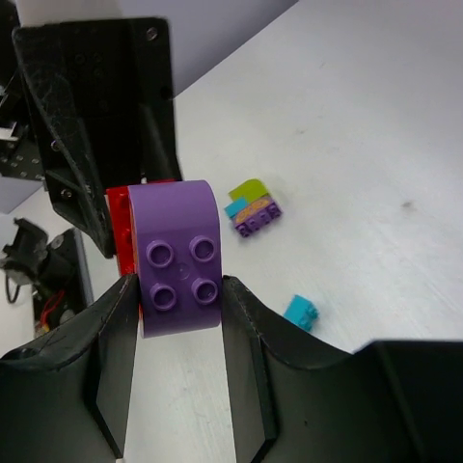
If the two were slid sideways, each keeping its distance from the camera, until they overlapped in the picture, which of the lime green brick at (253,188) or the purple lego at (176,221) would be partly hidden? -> the lime green brick
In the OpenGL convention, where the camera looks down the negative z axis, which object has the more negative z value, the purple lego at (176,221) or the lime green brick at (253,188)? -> the lime green brick
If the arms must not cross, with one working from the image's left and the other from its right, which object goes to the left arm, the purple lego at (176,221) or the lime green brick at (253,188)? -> the purple lego
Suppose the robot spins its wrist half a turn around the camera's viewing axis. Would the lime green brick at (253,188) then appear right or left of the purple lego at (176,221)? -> left
